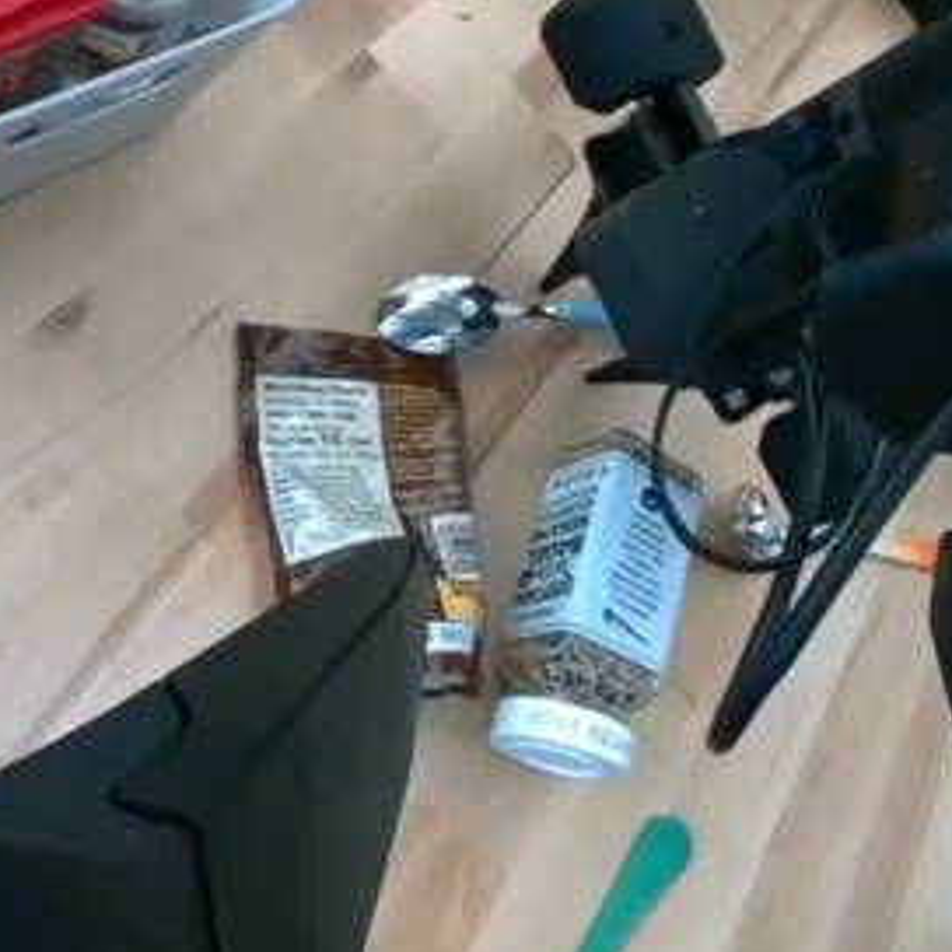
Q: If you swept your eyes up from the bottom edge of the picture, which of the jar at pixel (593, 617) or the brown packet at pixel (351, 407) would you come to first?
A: The jar
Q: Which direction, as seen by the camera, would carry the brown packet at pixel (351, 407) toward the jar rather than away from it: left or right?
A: Right
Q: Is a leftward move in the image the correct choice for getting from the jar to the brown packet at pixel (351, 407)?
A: Yes
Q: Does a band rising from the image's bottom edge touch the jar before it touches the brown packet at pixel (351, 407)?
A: Yes
